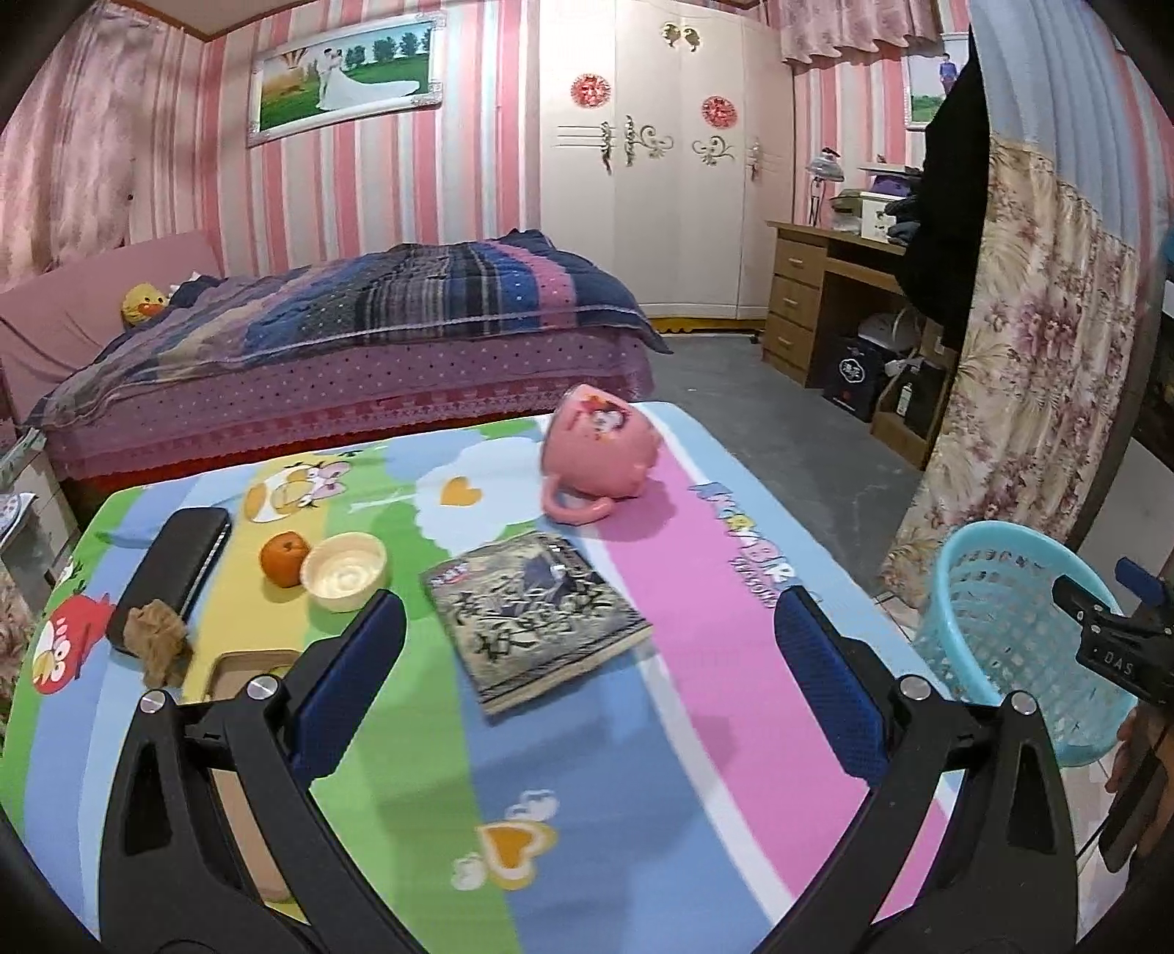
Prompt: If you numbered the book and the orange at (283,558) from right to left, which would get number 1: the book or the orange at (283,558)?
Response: the book

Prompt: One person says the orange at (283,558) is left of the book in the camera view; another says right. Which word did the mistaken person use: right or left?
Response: right

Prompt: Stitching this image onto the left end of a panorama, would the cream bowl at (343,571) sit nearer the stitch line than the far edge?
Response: no

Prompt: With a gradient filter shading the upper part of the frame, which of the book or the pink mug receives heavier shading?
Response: the pink mug

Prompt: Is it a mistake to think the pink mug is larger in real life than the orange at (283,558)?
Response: no

